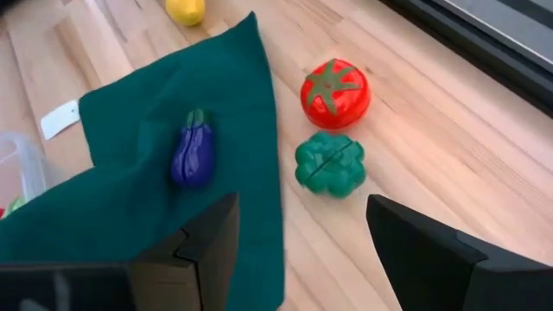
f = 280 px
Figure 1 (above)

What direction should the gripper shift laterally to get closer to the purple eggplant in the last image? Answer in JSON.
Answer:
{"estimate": "left"}
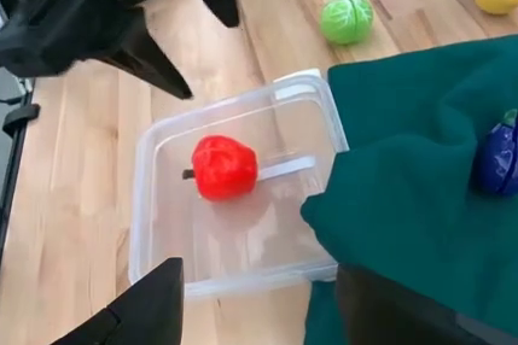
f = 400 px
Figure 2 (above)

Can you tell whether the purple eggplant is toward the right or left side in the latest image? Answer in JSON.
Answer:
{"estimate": "right"}
